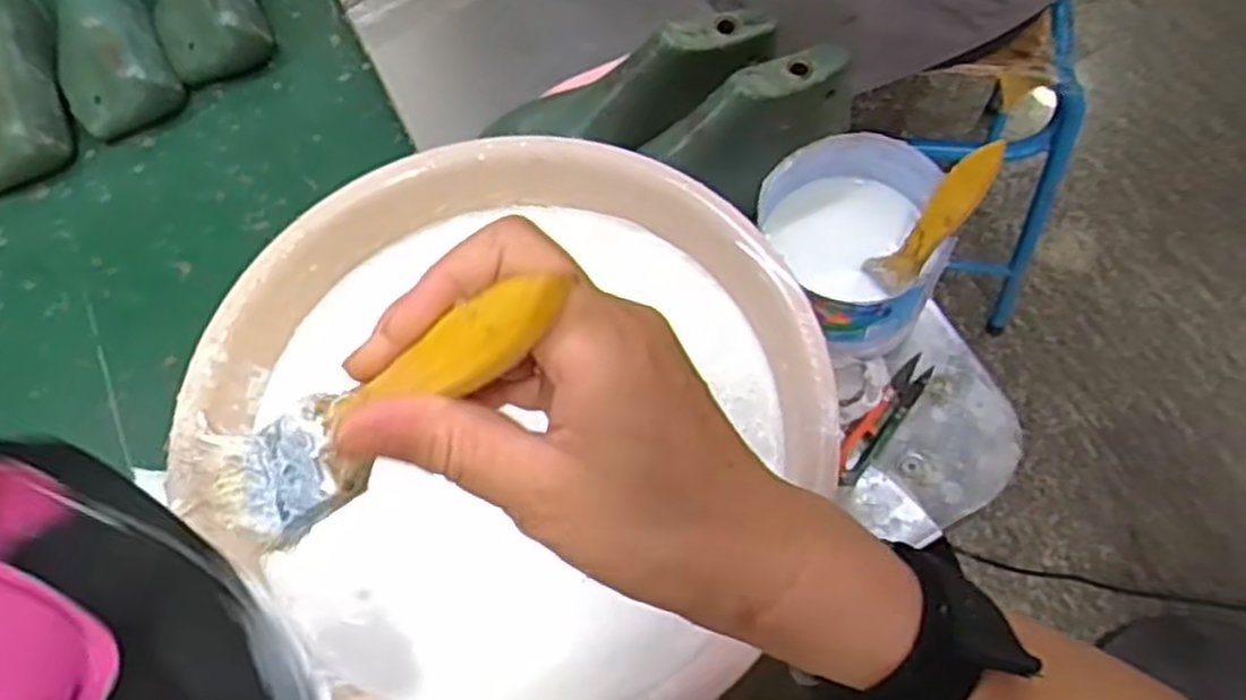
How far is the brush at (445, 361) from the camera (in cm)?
25.6
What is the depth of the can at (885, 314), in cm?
50.9
